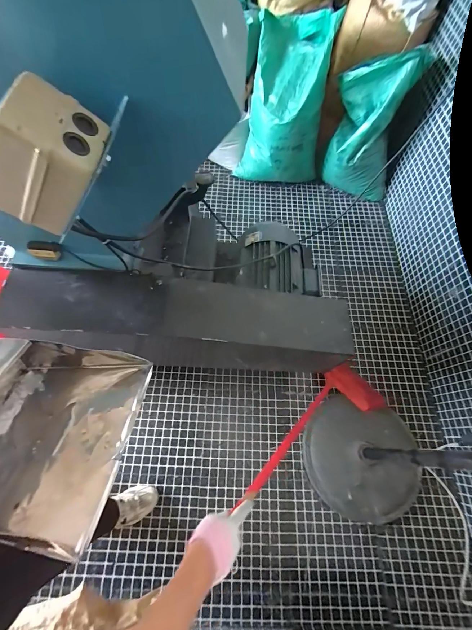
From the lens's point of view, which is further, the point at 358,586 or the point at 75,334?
the point at 358,586

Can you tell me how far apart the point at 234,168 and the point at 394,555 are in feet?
5.85

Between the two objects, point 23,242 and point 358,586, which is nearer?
point 23,242

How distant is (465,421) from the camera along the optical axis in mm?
953

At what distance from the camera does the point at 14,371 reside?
17.70 inches

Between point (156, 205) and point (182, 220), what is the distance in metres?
0.25

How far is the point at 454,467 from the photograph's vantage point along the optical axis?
3.058 feet

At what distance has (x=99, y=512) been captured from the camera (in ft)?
1.05

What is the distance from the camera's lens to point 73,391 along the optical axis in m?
0.44

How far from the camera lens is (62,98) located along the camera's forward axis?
0.964 ft

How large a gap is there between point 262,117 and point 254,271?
91.0 cm

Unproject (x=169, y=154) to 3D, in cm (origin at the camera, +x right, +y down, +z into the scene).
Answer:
(-12.7, -30.9, 52.5)

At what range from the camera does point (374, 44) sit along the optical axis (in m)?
1.22

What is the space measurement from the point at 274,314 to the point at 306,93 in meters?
1.10

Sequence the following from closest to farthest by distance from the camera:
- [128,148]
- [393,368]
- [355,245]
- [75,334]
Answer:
[128,148] < [75,334] < [393,368] < [355,245]

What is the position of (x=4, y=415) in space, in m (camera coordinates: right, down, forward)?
(-0.349, 0.151, 0.410)

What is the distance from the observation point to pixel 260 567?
2.791ft

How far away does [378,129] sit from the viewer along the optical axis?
1209 mm

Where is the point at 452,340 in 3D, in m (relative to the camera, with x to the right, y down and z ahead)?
(0.810, 0.095, 1.017)

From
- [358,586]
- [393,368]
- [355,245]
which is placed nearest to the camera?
[358,586]

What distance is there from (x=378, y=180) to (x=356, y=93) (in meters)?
0.44

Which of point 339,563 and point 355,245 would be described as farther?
point 355,245

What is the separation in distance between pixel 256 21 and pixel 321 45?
0.974 feet
